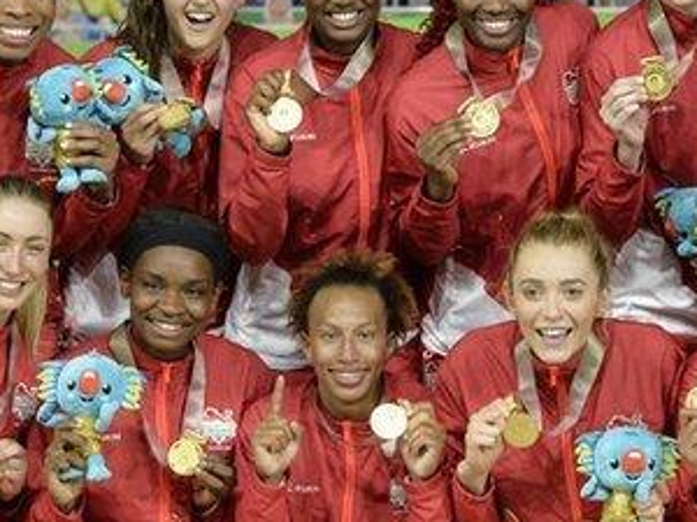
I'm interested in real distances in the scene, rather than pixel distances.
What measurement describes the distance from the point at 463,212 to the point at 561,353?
580mm

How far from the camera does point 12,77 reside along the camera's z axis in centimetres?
572

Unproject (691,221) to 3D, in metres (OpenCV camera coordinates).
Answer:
(0.78, -0.09, 5.54)

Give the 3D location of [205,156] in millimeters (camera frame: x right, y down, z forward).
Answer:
(-337, -247, 5800)

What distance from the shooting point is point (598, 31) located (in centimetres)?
585

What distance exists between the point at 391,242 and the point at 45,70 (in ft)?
2.95

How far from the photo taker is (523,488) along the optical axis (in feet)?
17.6

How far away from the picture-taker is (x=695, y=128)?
18.6 ft

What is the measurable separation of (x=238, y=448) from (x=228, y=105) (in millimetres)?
835

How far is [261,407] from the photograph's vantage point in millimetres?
5475

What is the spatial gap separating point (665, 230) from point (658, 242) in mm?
76

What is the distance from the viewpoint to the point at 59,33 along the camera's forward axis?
13.4 meters

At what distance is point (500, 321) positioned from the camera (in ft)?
18.8

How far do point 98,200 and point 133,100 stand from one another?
0.86 feet

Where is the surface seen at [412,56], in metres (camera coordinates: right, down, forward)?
(0.15, -0.49, 5.88)

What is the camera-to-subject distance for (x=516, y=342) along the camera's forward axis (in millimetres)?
5433

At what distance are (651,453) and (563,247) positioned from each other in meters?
0.51

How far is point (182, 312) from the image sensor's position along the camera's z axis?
5503 mm
